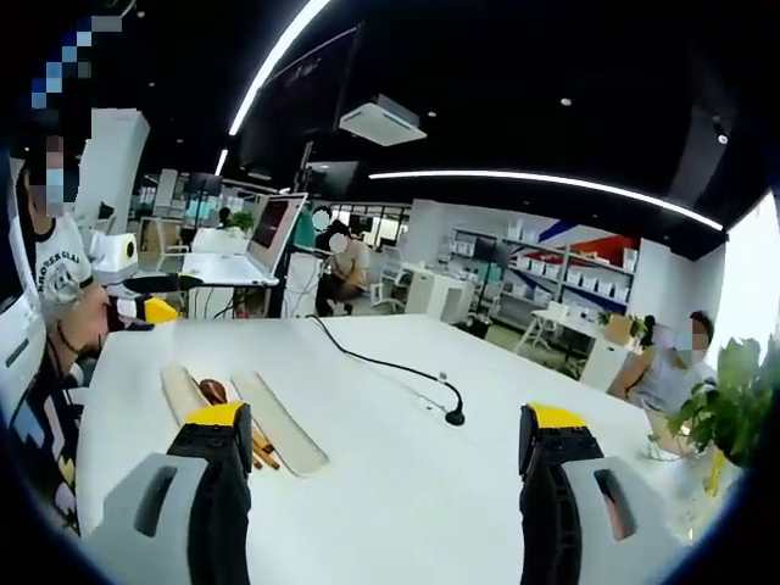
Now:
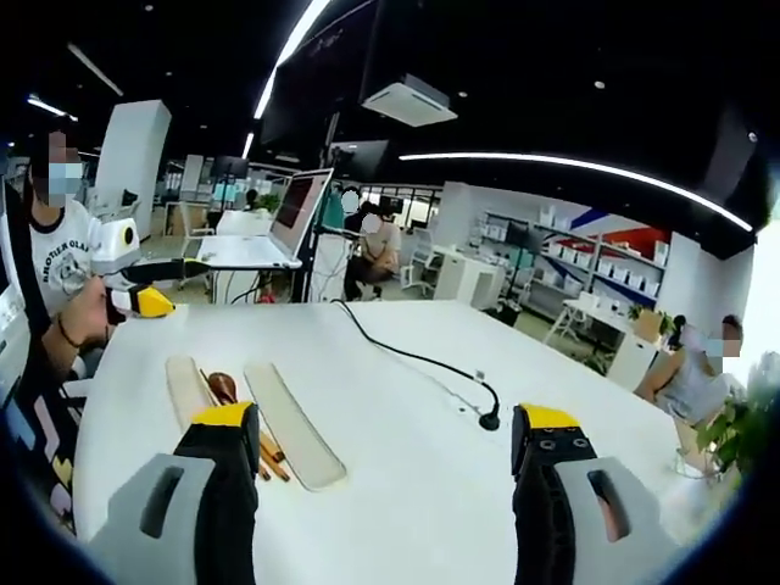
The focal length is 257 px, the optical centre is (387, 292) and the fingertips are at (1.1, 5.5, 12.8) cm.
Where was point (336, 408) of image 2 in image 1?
[317, 409]
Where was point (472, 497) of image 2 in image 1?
[443, 482]
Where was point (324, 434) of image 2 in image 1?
[308, 431]
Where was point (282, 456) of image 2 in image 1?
[271, 448]
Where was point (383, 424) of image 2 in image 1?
[359, 421]
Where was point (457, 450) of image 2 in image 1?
[428, 444]
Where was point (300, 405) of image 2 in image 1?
[285, 408]
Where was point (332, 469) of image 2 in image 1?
[317, 458]
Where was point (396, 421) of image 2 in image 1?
[370, 418]
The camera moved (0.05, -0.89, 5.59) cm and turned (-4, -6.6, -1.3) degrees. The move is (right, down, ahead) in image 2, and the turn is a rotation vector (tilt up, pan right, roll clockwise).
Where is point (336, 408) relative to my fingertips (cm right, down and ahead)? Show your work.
Same point in image 1: (317, 409)
Lens distortion: too large to triangulate
Depth by eye ≈ 34.0 cm
Right of the camera ≈ -7.2 cm
Down from the camera ≈ 16.9 cm
From the fingertips = (right, down, depth) − fingertips = (-7.2, 16.9, 34.0) − (1.1, 5.5, 12.8) = (-8.3, 11.4, 21.2) cm
Would closing now pinch that exact spot? no
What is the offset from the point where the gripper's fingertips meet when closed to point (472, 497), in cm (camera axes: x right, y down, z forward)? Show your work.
Same point in image 1: (443, 482)
Lens distortion: too large to triangulate
Depth by eye ≈ 22.1 cm
Right of the camera ≈ 10.2 cm
Down from the camera ≈ 24.5 cm
From the fingertips = (right, down, depth) − fingertips = (10.2, 24.5, 22.1) − (1.1, 5.5, 12.8) = (9.1, 19.0, 9.3) cm
Would closing now pinch that exact spot? no
